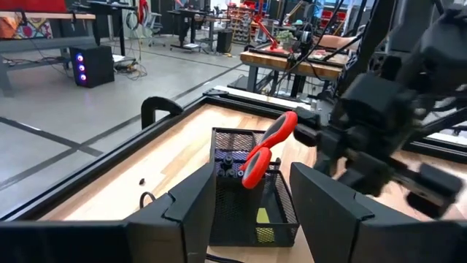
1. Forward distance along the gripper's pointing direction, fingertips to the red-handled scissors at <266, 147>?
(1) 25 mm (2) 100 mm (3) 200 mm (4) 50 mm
2
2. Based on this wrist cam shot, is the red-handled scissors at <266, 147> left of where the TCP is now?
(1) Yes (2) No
2
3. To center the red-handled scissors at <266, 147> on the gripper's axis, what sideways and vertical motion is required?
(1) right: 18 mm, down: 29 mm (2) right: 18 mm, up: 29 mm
1
